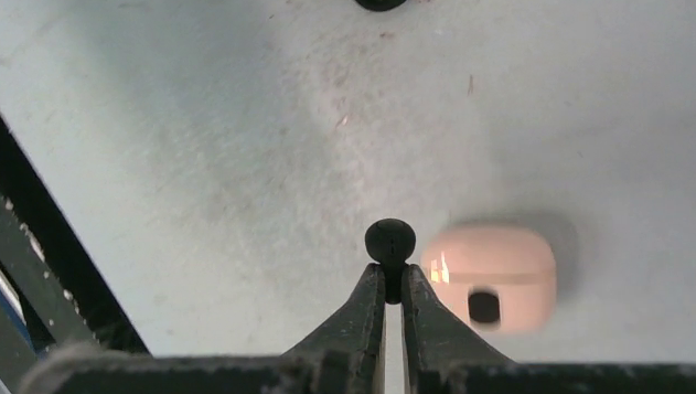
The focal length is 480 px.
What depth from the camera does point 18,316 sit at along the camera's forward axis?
0.339 m

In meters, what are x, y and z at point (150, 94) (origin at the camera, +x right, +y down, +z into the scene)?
(-0.093, -0.048, 0.236)

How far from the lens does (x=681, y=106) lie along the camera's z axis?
0.153 m

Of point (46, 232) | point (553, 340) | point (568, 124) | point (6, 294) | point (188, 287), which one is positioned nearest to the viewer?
point (568, 124)

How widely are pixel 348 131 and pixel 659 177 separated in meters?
0.122

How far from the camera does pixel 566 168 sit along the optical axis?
0.174m

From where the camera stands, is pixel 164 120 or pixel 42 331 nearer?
pixel 164 120

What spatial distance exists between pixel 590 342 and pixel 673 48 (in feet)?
0.399

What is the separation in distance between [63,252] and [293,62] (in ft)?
0.675

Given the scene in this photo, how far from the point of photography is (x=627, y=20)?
0.151m

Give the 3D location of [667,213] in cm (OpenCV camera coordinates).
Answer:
(11.9, 0.6, 16.5)

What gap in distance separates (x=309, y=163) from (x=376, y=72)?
0.170ft

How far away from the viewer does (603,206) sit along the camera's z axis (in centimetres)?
17.3

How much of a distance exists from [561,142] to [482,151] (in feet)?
0.098

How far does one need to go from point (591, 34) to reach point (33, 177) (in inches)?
11.85

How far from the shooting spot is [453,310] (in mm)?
186

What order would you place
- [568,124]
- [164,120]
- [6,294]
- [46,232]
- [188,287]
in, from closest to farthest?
[568,124] → [164,120] → [188,287] → [46,232] → [6,294]

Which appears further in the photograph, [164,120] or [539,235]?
[164,120]

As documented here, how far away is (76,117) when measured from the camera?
0.259 metres

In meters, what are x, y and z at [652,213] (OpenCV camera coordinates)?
(0.114, 0.006, 0.167)

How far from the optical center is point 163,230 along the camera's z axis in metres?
0.264

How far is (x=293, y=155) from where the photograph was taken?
21.8 centimetres
